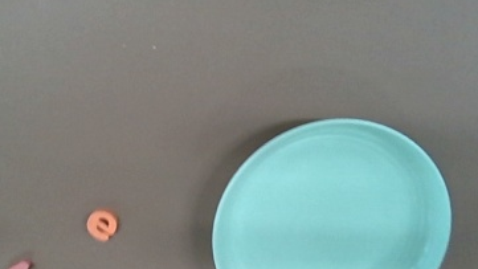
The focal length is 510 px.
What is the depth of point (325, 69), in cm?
40.6
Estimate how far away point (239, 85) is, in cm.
41.1
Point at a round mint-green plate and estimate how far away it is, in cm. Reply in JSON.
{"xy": [333, 221], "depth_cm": 44.3}
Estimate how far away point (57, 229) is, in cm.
45.5
